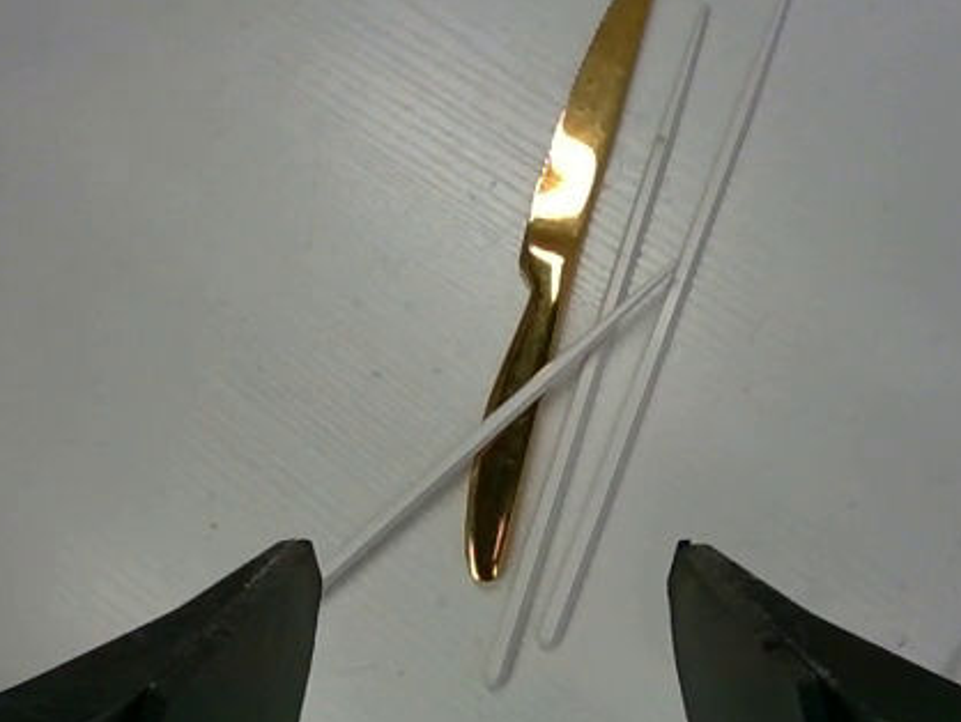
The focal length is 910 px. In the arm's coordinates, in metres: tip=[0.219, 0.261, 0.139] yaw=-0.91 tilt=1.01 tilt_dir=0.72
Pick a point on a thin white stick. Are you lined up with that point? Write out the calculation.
Thin white stick: pixel (497, 428)
Going straight down, the gripper lands at: (543, 567)
Error right in the picture ≈ -0.013 m
Error up in the picture ≈ 0.043 m
Picture right, in the arm's axes = (cos(yaw), sin(yaw)) = (cos(-0.91), sin(-0.91)) = (0.614, -0.790)
Picture up, in the arm's axes = (-sin(yaw), cos(yaw)) = (0.790, 0.614)
Move = error right × picture right + error up × picture up = -0.013 × (0.614, -0.790) + 0.043 × (0.790, 0.614) = (0.026, 0.037) m
Goal = tip + move = (0.219, 0.261) + (0.026, 0.037) = (0.245, 0.298) m
Length of the move = √(0.026² + 0.037²) = 0.045 m
Lined up (within 0.02 m)? 0.045 ≥ 0.02, so no
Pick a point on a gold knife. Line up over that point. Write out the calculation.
Gold knife: pixel (555, 267)
Going straight down, the gripper lands at: (543, 567)
Error right in the picture ≈ 0.006 m
Error up in the picture ≈ 0.096 m
Picture right, in the arm's axes = (cos(yaw), sin(yaw)) = (cos(-0.91), sin(-0.91)) = (0.614, -0.790)
Picture up, in the arm's axes = (-sin(yaw), cos(yaw)) = (0.790, 0.614)
Move = error right × picture right + error up × picture up = 0.006 × (0.614, -0.790) + 0.096 × (0.790, 0.614) = (0.080, 0.054) m
Goal = tip + move = (0.219, 0.261) + (0.080, 0.054) = (0.299, 0.315) m
Length of the move = √(0.080² + 0.054²) = 0.097 m
Already lined up (within 0.02 m)? 0.097 ≥ 0.02, so no
